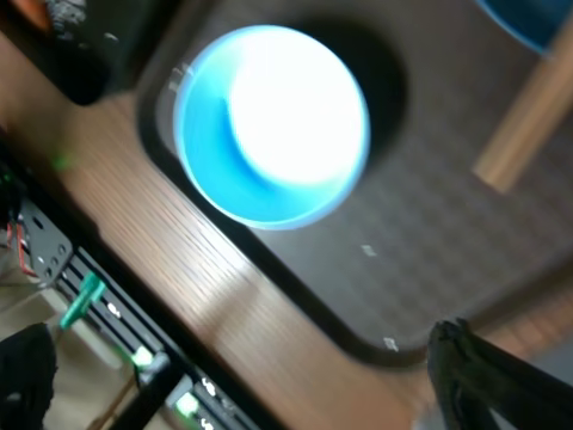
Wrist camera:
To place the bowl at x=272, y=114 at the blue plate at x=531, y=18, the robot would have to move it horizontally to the right in the image.
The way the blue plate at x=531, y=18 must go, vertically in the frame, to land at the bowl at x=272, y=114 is down.
